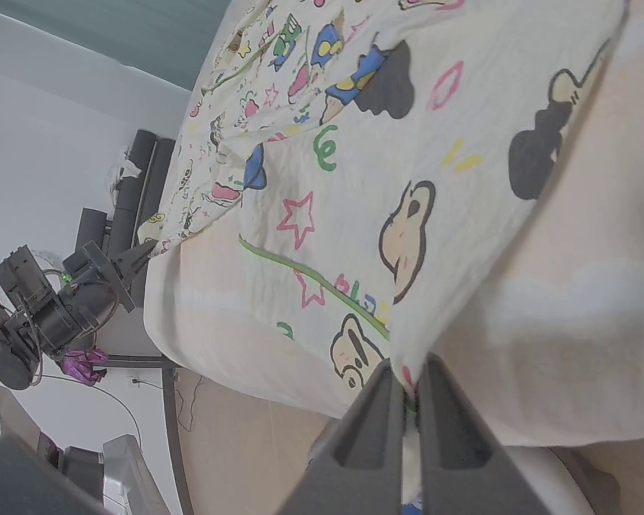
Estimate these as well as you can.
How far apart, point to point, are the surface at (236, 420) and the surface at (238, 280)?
49.2in
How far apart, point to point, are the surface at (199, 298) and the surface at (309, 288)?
7.1in
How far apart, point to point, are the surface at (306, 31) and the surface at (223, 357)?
10.5in
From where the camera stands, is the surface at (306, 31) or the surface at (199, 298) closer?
the surface at (306, 31)
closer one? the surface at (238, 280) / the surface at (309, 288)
the surface at (309, 288)
